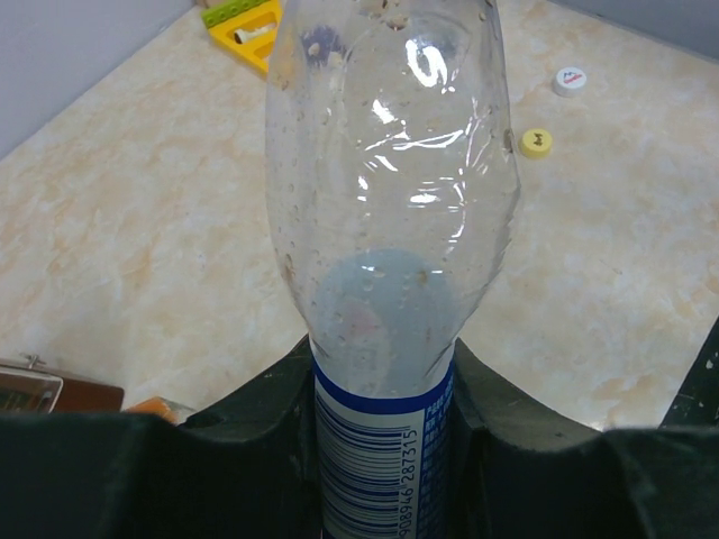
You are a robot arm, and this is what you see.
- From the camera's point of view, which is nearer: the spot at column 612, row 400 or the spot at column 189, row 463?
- It looks like the spot at column 189, row 463 is nearer.
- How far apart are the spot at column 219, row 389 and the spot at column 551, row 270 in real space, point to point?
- Close to 30.6cm.
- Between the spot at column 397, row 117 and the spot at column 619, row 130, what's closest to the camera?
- The spot at column 397, row 117 is closer.
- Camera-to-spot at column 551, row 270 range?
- Estimated at 42.3cm.
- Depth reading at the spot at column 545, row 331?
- It's roughly 40.0cm from the lens.
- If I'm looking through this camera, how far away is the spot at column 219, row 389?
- It's roughly 41.9cm from the lens.
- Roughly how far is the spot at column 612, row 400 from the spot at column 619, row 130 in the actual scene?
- Somewhere around 27.5cm.
